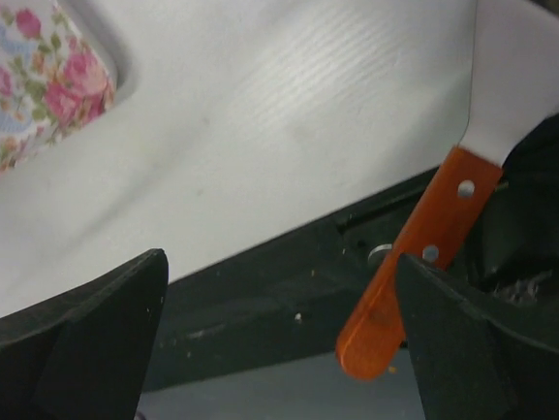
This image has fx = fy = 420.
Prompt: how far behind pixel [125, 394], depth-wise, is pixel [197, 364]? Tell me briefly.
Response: 13.0in behind.

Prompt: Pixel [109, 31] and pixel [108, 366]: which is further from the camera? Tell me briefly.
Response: Pixel [109, 31] is further.

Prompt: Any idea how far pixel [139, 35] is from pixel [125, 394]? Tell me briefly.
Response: That's roughly 7.0in.

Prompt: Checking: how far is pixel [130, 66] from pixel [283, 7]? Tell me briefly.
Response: The distance is about 3.7in.

